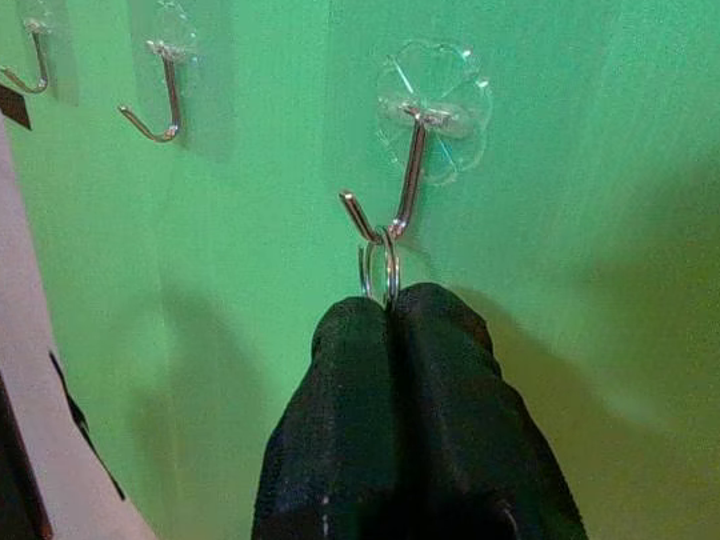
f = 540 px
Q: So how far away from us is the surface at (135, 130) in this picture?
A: 17.7 cm
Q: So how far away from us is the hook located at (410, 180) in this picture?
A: 10.5 cm
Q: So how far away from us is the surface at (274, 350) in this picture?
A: 16.2 cm
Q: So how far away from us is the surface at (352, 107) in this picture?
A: 11.0 cm
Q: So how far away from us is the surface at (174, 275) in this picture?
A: 19.3 cm
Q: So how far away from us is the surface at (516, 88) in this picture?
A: 8.8 cm
